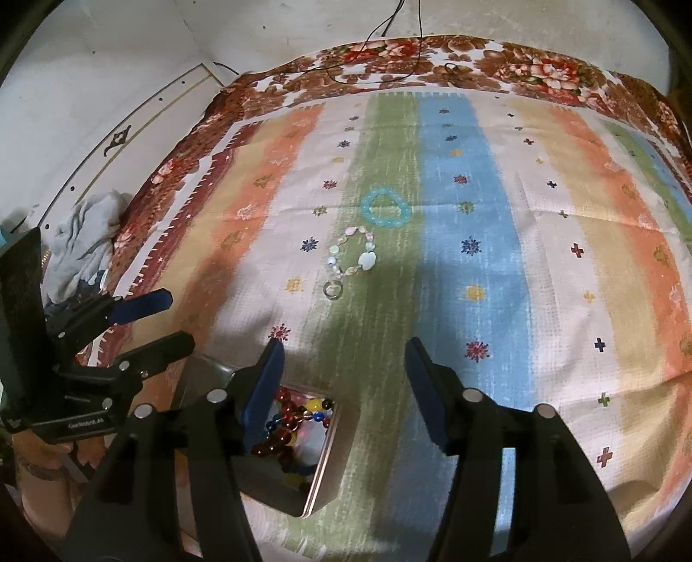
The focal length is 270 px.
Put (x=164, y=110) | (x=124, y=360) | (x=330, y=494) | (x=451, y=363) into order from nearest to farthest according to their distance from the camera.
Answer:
1. (x=124, y=360)
2. (x=330, y=494)
3. (x=451, y=363)
4. (x=164, y=110)

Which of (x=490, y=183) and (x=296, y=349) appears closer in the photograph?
(x=296, y=349)

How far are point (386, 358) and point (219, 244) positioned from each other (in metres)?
0.299

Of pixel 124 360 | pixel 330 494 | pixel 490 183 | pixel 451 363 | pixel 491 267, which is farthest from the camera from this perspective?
pixel 490 183

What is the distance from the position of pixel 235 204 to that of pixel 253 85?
724mm

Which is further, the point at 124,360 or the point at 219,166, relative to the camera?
the point at 219,166

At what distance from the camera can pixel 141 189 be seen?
2.049ft

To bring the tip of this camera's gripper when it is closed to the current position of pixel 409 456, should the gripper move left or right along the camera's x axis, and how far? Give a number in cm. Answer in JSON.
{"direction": "right", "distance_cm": 5.0}

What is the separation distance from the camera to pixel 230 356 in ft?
0.866

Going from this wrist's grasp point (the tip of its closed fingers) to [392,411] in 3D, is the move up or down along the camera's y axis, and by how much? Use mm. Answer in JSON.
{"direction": "down", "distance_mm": 74}

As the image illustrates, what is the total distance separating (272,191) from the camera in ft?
1.339

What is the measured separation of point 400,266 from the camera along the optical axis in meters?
0.277

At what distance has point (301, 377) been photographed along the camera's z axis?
0.239 metres

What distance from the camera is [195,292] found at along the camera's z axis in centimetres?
32.9

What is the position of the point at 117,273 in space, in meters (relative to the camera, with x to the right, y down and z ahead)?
(-0.485, -0.014, 0.408)

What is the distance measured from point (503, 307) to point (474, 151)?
0.266 metres

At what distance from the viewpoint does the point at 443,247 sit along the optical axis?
0.903 ft

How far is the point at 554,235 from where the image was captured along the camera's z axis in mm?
242

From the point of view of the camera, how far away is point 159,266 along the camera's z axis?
389 millimetres

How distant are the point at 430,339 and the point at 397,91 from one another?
59.3 centimetres

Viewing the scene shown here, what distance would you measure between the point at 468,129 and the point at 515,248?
0.889ft

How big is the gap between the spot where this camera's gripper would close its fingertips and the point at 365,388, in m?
0.109

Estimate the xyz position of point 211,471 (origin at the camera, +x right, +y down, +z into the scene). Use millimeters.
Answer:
(-32, 46, 45)

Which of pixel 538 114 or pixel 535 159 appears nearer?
pixel 535 159

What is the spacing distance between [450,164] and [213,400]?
1.299 feet

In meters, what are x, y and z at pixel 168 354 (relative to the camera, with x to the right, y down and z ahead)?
(-0.106, 0.045, 0.128)

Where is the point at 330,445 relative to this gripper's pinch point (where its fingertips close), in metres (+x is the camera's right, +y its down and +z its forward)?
(-0.011, 0.066, 0.012)
